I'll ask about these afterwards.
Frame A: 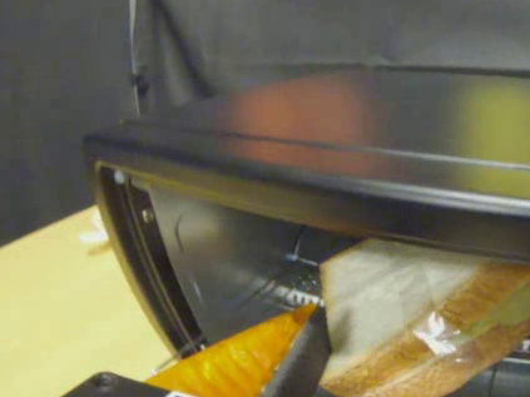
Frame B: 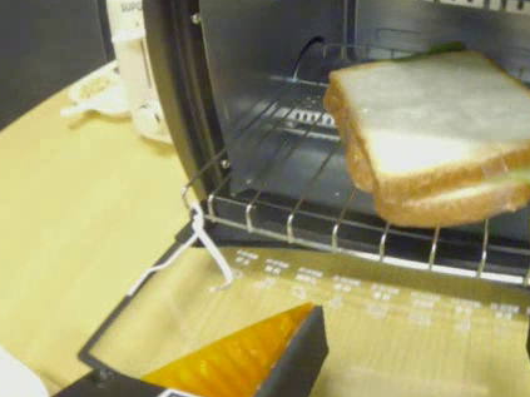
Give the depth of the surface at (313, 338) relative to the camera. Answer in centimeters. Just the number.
14.0

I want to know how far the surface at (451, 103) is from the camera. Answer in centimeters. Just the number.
17.4

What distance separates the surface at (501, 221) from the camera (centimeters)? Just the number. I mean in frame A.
6.9

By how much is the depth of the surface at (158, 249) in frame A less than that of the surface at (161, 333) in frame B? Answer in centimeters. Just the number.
3.2

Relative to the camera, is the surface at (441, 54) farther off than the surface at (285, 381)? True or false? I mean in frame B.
true

